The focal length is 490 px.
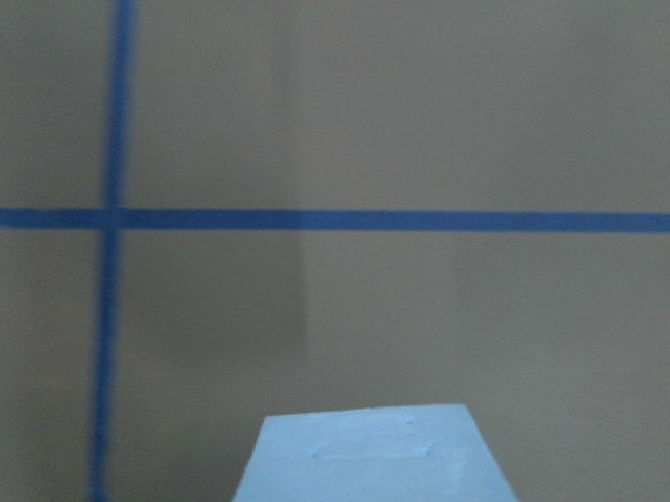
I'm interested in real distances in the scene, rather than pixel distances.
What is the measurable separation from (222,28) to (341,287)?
133mm

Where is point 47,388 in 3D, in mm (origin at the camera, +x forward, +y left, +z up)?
(239, 141, -67)

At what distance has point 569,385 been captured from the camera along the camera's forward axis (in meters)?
0.25

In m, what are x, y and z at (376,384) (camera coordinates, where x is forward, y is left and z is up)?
(0.244, -0.021, -0.067)

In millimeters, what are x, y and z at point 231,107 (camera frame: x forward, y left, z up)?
(228, 48, 67)

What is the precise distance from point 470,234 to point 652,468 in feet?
0.53

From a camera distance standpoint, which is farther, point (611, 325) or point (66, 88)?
point (611, 325)

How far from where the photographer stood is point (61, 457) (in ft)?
0.79

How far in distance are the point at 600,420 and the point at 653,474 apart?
4.4cm

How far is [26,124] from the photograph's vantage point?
0.23 metres

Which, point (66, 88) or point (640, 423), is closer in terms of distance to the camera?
point (66, 88)

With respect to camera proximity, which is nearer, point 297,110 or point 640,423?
point 297,110

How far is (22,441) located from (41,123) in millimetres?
156

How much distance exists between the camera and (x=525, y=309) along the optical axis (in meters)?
0.24

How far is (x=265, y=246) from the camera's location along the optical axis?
0.23 metres

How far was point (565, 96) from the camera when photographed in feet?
0.77

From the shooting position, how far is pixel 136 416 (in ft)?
0.79

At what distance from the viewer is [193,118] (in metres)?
0.23

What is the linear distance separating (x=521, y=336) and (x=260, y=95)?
174 mm

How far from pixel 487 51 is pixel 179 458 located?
24.9 centimetres

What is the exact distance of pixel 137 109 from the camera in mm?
227
